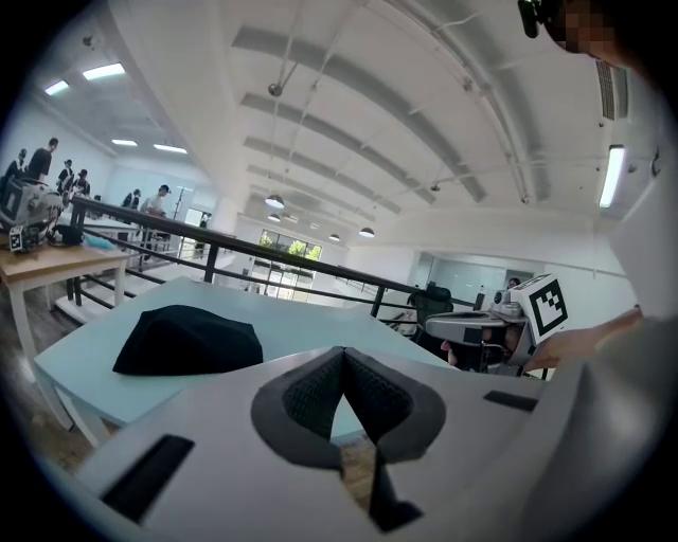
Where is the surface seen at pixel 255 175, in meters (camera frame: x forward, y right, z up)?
(5.045, -3.195, 3.471)

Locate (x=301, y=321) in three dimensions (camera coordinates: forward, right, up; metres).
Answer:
(0.695, -0.184, -0.240)

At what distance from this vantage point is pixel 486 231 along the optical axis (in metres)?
3.335

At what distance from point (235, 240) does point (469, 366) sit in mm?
1210

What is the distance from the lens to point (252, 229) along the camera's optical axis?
592.4 centimetres

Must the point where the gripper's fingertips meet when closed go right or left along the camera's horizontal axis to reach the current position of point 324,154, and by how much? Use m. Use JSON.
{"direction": "left", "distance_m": 0.477}

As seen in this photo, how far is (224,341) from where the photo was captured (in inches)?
11.71

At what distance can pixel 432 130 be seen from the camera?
6.872ft

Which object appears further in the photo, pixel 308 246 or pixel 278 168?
pixel 308 246

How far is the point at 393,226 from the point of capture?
19.971 ft

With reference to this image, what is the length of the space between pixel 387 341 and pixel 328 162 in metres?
4.923

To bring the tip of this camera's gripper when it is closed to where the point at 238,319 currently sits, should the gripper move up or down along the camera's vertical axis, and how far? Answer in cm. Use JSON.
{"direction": "down", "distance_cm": 13.2}

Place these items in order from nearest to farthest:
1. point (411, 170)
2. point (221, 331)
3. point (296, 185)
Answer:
point (221, 331) < point (411, 170) < point (296, 185)

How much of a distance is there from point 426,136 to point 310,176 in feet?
12.459

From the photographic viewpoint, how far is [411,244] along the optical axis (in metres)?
5.271

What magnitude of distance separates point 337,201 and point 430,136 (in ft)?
14.291

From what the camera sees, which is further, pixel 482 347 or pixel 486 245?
pixel 486 245

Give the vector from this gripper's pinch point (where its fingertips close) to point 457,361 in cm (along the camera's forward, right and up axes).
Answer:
(7.8, 16.3, -8.6)

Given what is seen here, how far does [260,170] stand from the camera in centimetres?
484.1

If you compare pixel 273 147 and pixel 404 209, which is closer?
pixel 273 147

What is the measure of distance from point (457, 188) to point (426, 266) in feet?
9.760

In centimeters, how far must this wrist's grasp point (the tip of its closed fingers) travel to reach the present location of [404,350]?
69.2

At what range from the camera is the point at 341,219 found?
22.628ft

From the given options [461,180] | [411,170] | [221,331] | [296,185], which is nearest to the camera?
[221,331]

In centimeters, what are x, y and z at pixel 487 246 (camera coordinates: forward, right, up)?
(326.9, 375.5, 57.5)

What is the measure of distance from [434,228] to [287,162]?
5.034 meters

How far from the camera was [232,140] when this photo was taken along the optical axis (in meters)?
3.128
